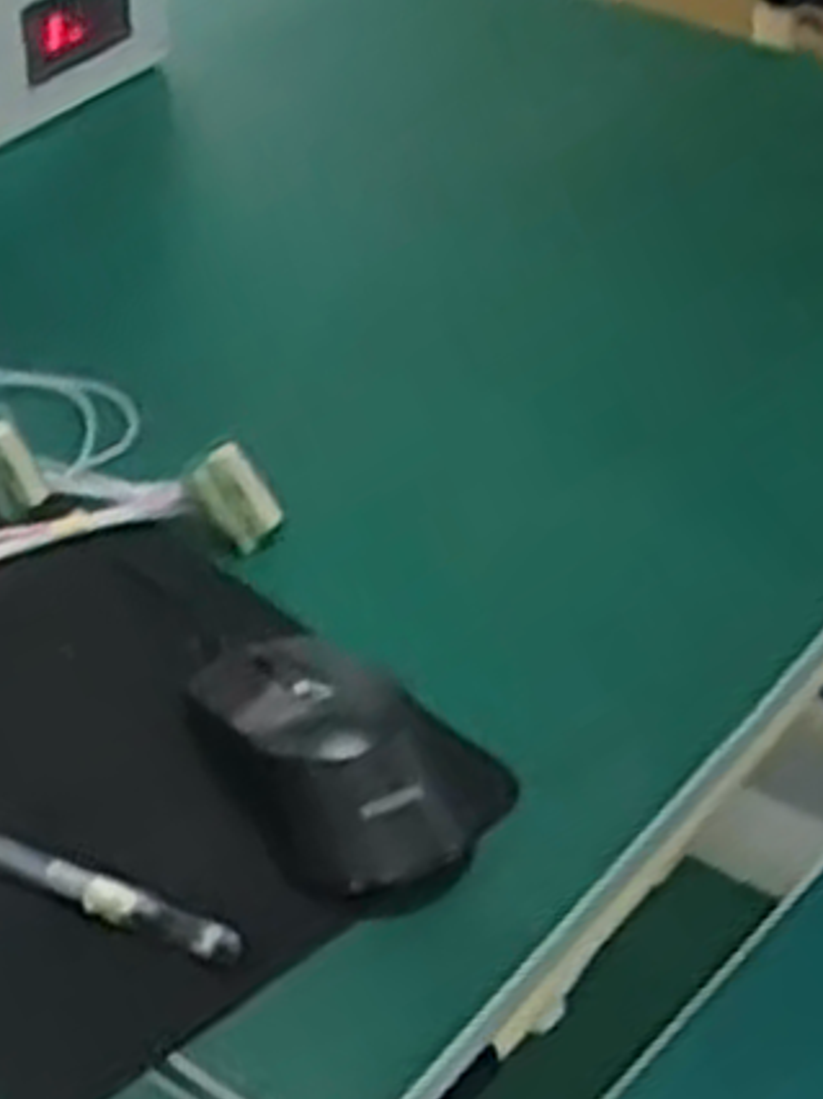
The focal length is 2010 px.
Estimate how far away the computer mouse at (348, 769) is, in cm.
61.8
